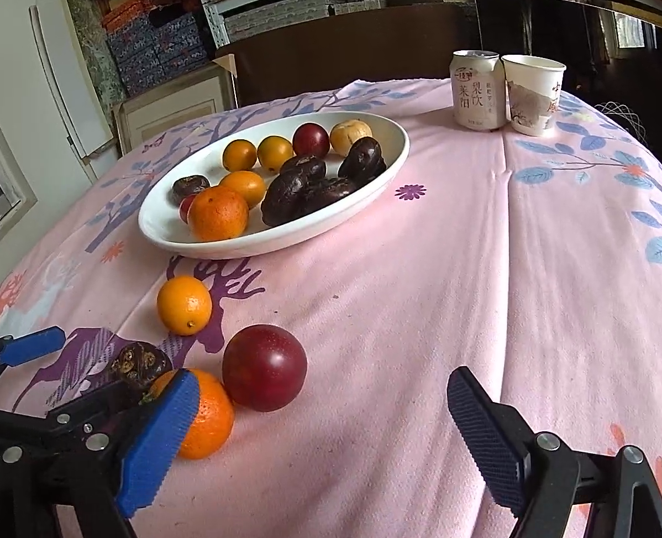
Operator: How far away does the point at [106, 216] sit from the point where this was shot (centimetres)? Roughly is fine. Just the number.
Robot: 39
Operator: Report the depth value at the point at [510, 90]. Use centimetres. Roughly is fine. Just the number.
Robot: 29
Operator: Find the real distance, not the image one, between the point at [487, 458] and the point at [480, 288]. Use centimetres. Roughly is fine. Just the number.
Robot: 12
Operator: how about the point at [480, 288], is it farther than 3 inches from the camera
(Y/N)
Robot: Y
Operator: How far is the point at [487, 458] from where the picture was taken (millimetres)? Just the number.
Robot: 76
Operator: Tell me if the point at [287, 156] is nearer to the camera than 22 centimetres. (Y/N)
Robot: N
